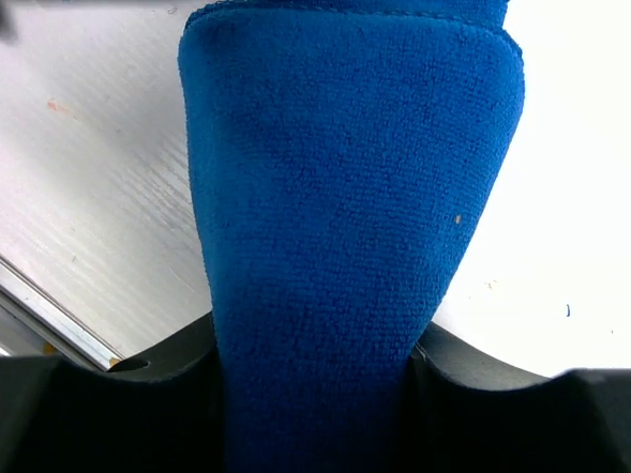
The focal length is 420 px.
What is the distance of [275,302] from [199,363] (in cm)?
1.7

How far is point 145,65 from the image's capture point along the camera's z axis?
14.3 centimetres

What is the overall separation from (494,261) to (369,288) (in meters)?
0.090

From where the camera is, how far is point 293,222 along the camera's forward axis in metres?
0.080

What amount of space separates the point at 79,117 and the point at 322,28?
10.4 centimetres

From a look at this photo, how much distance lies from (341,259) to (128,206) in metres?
0.101

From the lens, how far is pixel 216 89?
0.084 metres

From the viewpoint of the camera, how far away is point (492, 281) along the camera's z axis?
0.501ft

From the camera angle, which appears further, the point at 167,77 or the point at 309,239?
the point at 167,77

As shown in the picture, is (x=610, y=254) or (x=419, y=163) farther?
(x=610, y=254)

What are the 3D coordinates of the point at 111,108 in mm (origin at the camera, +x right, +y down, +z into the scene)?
(-70, -44, 145)

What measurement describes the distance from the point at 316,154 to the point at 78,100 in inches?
4.26

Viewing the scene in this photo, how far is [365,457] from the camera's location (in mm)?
83

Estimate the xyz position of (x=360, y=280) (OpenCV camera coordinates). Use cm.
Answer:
(0.9, 0.8, 8.0)

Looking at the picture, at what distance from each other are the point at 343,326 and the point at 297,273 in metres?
0.013

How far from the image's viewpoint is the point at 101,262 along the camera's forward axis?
0.153m

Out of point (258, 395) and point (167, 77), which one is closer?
point (258, 395)

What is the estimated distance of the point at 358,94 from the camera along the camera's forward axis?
8.2 cm

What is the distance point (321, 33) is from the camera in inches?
3.25

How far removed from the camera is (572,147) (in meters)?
0.146

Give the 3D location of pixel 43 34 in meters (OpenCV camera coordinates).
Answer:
(-0.091, -0.068, 0.141)
